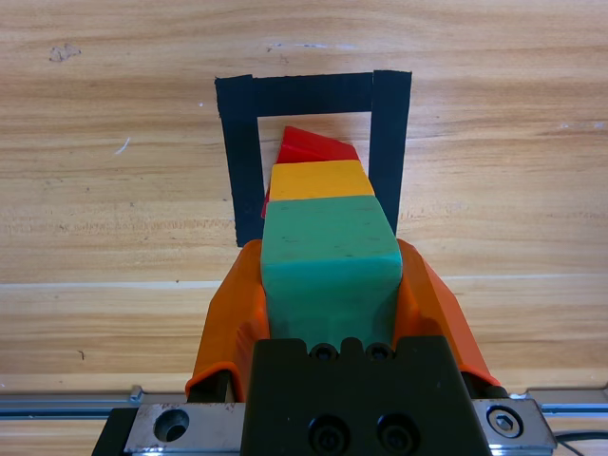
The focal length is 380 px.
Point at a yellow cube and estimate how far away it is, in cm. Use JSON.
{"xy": [336, 178], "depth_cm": 15.0}
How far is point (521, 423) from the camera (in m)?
0.068
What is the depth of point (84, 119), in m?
0.207
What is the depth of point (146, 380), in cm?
30.9
